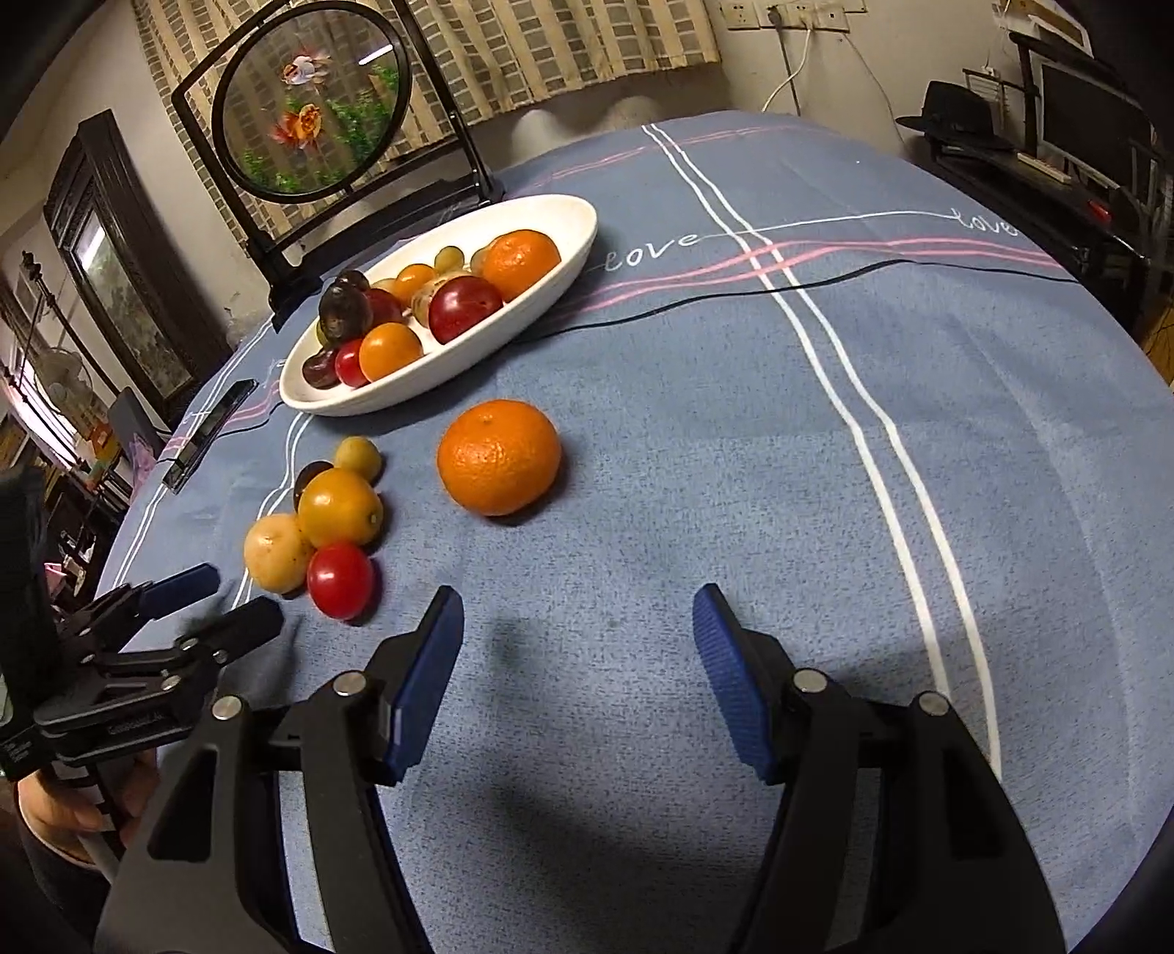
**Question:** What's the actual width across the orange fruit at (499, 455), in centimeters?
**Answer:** Approx. 4.3 centimeters

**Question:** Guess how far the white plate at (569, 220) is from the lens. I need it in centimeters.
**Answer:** Approx. 28.4 centimeters

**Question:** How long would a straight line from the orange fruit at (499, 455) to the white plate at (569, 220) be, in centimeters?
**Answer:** Approx. 22.5 centimeters

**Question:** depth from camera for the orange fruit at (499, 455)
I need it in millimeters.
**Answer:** Approx. 145 millimeters

